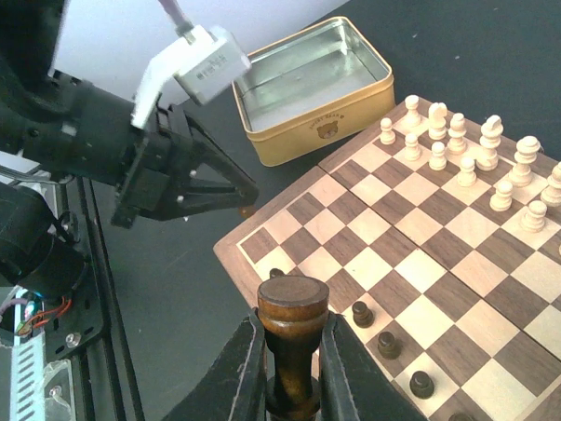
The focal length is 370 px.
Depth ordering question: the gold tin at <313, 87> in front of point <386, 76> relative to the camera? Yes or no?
no
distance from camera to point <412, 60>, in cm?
49.1cm
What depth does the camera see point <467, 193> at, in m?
0.319m
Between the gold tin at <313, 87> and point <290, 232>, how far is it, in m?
0.265m
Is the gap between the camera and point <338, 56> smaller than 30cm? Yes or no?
no
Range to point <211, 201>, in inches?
10.5in
